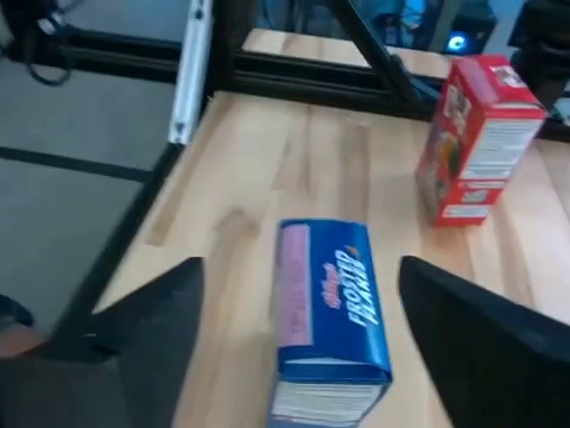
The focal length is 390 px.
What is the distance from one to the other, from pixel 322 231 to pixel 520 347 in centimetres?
10.8

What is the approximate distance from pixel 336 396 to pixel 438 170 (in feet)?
0.777

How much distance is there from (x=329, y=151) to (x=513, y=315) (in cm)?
34.3

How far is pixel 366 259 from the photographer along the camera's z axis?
0.538ft

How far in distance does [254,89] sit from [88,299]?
0.302m

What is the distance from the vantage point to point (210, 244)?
1.033 feet

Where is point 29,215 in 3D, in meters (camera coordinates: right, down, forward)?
(-0.902, 0.006, 1.338)

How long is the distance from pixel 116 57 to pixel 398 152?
1.185 feet

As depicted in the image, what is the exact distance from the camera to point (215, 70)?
449 millimetres

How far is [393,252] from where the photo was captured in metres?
0.322

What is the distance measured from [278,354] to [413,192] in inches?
10.83

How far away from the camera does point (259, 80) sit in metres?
0.465

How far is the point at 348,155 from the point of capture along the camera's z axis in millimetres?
403

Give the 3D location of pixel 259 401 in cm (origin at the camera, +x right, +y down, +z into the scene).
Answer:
(-1.6, 11.5, 23.8)

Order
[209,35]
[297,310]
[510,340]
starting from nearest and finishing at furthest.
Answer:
[510,340], [297,310], [209,35]

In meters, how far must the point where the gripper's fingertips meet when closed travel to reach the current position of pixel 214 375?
0.169

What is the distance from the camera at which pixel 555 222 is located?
0.357 metres

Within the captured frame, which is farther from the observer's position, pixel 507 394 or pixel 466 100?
pixel 466 100

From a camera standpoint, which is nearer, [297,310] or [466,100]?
[297,310]

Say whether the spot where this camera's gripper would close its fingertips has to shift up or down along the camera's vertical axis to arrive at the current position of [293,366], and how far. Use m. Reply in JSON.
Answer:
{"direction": "down", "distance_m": 0.035}

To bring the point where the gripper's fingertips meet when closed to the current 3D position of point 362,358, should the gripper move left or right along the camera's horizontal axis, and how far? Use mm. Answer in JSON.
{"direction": "right", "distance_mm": 19}

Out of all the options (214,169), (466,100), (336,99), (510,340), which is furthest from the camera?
(336,99)

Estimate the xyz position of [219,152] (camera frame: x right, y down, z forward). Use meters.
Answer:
(-0.067, -0.062, 0.392)

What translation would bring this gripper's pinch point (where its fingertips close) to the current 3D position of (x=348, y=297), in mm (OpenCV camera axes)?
(16, 14, 39)

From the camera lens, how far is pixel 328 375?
134 millimetres

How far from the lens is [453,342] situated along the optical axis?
0.082 meters
